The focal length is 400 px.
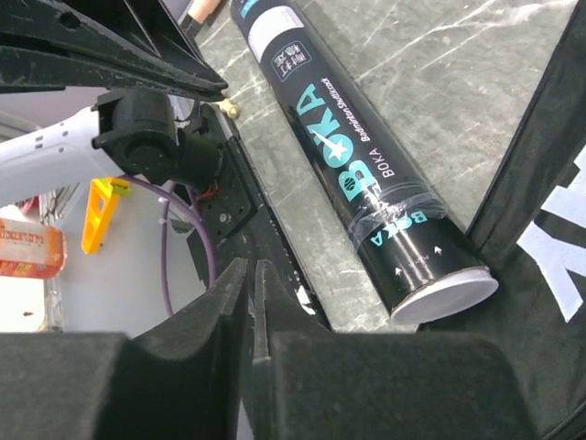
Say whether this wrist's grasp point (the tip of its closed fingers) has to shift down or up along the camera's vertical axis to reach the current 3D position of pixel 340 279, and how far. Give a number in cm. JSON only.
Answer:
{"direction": "down", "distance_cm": 3.4}

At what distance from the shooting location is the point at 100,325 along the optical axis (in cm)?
60.7

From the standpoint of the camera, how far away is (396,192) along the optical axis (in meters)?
0.26

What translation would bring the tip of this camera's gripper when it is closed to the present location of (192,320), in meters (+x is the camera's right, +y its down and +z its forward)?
(-0.006, 0.004, -0.062)

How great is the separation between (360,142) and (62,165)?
0.29 m

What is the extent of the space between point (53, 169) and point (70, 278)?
0.41 m

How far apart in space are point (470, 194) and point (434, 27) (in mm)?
155

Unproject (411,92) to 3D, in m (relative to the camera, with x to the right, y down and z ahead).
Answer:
(0.101, -0.110, 0.347)

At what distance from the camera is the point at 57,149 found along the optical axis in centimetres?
37.3

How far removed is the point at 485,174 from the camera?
0.29 metres

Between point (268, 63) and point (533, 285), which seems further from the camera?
point (268, 63)

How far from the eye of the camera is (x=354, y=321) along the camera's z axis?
33.5 cm

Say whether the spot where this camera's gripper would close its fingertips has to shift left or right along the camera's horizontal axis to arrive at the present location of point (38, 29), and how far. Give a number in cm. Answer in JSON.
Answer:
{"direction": "left", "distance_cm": 10.6}

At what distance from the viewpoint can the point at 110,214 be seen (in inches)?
24.87

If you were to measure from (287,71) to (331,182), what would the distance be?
12.1cm

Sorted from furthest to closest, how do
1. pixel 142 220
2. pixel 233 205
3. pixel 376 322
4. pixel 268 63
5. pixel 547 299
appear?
1. pixel 142 220
2. pixel 233 205
3. pixel 268 63
4. pixel 376 322
5. pixel 547 299

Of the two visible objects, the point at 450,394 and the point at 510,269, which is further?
the point at 510,269

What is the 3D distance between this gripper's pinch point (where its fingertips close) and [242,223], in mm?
295

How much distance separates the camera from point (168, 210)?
0.54m

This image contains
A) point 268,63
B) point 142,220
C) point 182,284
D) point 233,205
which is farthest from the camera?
point 142,220

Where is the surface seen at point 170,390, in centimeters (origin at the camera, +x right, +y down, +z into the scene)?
(-1.5, 2.1, 4.9)

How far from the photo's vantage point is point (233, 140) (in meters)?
0.48

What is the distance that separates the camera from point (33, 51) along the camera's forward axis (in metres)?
0.19

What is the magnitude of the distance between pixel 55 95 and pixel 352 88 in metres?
0.53

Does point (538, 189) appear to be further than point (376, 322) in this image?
No

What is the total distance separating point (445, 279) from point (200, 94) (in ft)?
0.55

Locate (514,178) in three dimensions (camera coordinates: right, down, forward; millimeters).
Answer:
(148, -28, 275)
